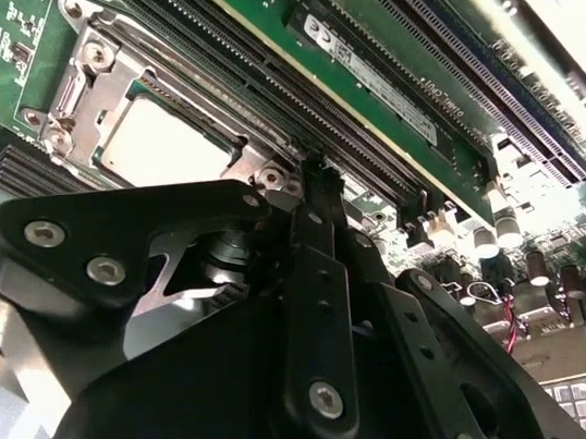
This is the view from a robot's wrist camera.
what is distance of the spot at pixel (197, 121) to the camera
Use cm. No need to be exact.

around 15 cm

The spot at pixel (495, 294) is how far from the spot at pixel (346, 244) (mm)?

around 79 mm

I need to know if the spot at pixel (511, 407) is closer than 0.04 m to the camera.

no

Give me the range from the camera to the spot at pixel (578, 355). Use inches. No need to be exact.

around 7 in

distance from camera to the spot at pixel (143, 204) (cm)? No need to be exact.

around 9 cm

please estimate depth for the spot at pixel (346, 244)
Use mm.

around 121 mm

